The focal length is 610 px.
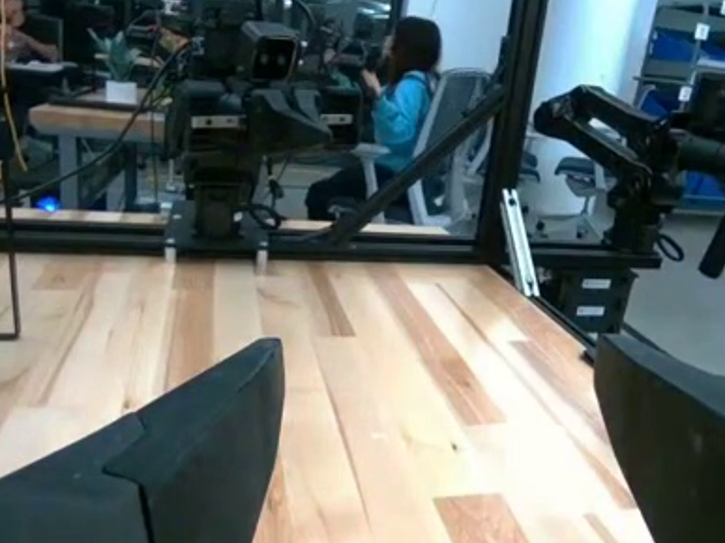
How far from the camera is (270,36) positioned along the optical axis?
0.545 m

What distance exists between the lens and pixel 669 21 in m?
4.560

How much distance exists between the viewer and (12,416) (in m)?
0.411

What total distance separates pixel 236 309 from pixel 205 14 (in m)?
0.286

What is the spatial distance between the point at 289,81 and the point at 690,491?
21.39 inches

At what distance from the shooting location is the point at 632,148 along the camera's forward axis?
0.824m

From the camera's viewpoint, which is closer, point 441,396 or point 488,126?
point 441,396

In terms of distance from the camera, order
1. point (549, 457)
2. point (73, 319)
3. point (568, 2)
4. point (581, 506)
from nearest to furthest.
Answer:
1. point (581, 506)
2. point (549, 457)
3. point (73, 319)
4. point (568, 2)

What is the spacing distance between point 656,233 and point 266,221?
0.565 metres

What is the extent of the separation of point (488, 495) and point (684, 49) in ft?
16.887

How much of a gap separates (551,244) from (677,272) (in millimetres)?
3305

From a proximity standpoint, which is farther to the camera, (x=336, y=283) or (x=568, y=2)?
(x=568, y=2)

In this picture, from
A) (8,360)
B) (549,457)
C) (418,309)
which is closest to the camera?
(549,457)

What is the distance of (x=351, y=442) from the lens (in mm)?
421

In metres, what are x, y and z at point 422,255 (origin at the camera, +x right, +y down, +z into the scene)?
(0.081, -0.022, 0.809)

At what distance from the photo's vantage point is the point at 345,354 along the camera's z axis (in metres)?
0.540

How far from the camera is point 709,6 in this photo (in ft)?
14.622

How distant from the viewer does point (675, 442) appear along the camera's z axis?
81 millimetres

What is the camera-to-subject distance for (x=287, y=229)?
82.0 centimetres

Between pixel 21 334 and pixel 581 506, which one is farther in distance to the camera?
pixel 21 334

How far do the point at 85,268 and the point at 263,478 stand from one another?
0.643 m

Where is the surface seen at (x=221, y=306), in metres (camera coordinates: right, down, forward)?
(-0.140, 0.034, 0.615)

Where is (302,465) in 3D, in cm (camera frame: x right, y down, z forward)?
(-3.8, 12.4, 39.2)
